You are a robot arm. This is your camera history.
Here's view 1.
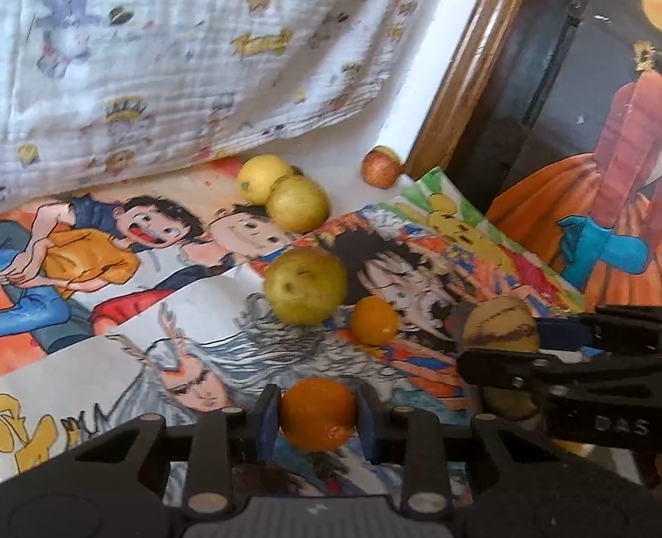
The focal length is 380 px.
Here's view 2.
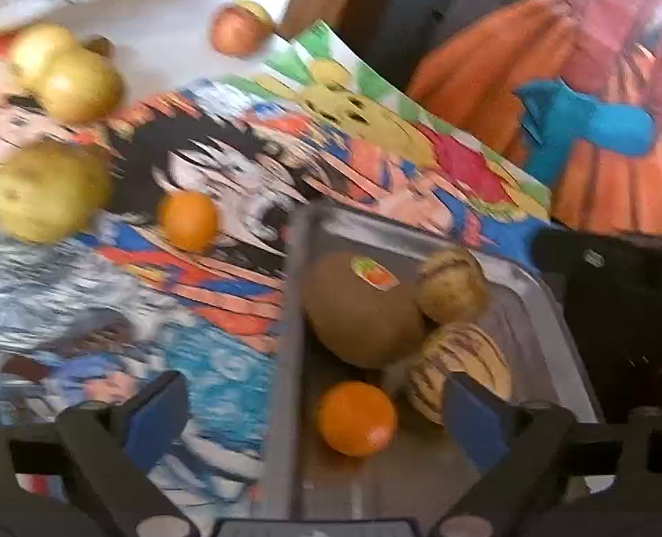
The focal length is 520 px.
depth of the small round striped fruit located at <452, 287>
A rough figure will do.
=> 290 mm
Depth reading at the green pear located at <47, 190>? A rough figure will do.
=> 204 mm
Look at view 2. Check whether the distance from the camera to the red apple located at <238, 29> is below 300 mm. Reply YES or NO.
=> NO
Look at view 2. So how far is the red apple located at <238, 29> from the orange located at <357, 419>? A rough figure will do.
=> 479 mm
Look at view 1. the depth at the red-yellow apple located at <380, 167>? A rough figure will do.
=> 579 mm
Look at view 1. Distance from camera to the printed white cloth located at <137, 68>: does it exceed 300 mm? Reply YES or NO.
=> NO
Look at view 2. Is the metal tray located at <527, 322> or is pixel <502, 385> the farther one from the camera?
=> the metal tray located at <527, 322>
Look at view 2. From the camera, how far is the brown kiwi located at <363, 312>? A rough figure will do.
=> 237 mm
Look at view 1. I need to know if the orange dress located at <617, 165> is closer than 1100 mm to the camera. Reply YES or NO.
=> YES
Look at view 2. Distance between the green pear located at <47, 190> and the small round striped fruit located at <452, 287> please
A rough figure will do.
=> 218 mm
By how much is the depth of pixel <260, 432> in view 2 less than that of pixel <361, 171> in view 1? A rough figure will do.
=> 389 mm
